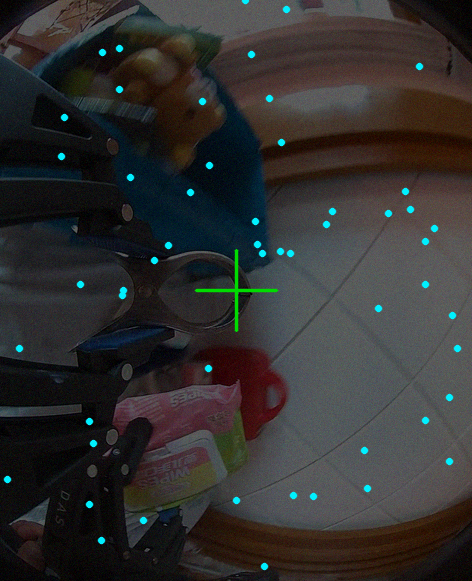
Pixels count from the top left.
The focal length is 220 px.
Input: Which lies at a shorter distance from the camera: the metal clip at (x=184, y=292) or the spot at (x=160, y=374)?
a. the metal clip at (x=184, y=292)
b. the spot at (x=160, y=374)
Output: b
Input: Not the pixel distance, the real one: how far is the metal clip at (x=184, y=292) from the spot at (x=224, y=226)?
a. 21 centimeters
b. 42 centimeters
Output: b
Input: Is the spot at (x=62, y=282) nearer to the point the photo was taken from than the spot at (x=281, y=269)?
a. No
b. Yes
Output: b
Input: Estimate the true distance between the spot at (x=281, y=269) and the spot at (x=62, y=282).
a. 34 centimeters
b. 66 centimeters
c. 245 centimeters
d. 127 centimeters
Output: b
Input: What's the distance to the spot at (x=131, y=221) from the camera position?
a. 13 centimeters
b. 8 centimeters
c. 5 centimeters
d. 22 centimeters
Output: b
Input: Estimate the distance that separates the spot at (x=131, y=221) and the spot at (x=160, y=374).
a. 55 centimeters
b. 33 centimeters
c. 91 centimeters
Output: a
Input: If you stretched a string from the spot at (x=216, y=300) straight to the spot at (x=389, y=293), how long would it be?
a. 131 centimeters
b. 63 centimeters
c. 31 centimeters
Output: b
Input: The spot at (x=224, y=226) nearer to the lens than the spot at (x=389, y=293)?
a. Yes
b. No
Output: a
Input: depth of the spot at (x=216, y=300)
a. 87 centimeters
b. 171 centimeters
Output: a
